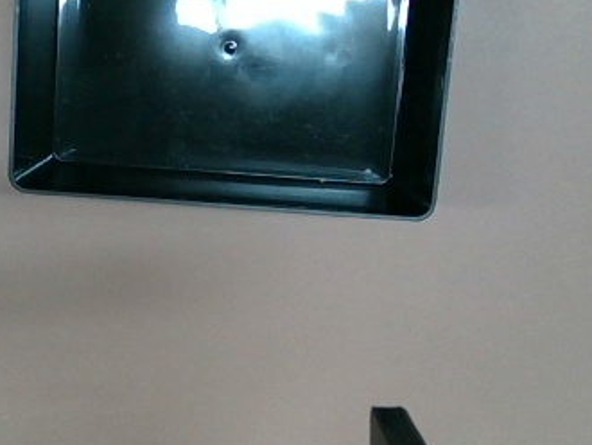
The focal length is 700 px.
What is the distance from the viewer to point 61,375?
2.085ft

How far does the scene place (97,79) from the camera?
57.1 cm

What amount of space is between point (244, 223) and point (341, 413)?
20.3cm

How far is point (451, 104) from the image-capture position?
24.30 inches

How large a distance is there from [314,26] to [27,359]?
39.8 cm

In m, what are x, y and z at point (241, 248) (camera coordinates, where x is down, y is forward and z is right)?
(0.023, 0.626, -0.050)

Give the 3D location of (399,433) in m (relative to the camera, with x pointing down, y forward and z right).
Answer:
(0.040, 0.140, 0.019)

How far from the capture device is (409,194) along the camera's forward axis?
1.892ft

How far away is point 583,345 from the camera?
67.8 centimetres

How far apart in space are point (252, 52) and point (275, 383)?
302 millimetres

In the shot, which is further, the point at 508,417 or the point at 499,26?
the point at 508,417

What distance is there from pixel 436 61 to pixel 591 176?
0.195 metres

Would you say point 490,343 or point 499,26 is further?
point 490,343

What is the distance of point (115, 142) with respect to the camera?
23.04 inches

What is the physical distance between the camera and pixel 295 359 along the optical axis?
0.654m

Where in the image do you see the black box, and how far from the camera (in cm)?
[433,40], 55.5 cm

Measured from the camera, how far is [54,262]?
0.612m

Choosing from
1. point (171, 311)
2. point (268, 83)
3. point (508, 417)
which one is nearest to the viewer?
point (268, 83)
